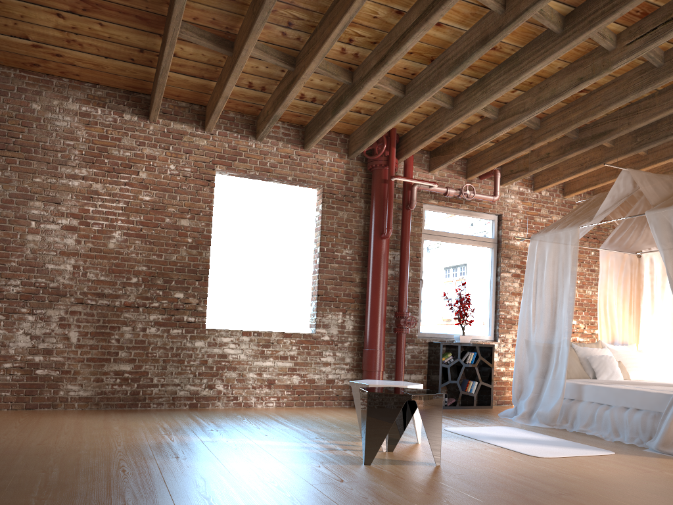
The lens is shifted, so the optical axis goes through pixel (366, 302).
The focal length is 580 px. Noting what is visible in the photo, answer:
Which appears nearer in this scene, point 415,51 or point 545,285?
point 415,51

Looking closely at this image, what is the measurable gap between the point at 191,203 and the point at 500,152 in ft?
12.5

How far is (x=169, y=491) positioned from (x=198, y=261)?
3.79 meters

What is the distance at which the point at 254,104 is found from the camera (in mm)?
6438

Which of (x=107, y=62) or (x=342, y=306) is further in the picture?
(x=342, y=306)

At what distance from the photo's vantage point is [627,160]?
302 inches

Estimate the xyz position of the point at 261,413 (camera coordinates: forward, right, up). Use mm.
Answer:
(6168, -1096, -1183)

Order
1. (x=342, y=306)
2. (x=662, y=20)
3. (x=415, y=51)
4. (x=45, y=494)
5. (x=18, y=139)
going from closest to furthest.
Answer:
(x=45, y=494) → (x=662, y=20) → (x=415, y=51) → (x=18, y=139) → (x=342, y=306)

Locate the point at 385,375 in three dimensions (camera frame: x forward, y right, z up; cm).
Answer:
(734, 26, -92)

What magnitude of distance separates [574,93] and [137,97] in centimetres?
449

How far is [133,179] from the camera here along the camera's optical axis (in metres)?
6.19

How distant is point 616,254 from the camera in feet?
24.0

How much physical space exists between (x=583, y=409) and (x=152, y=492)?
430cm

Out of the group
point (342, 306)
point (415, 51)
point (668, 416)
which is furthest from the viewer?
point (342, 306)

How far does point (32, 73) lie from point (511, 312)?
6407 millimetres

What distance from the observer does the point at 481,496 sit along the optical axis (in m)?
3.20

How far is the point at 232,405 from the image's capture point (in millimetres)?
6529

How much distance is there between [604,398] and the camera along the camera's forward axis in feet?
18.5

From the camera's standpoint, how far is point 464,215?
26.4ft

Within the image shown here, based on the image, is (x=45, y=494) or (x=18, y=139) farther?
(x=18, y=139)

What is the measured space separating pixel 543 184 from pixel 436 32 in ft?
12.7

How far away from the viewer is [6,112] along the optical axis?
572cm

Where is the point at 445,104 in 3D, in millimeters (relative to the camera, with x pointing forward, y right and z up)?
(6117, 834, 2086)
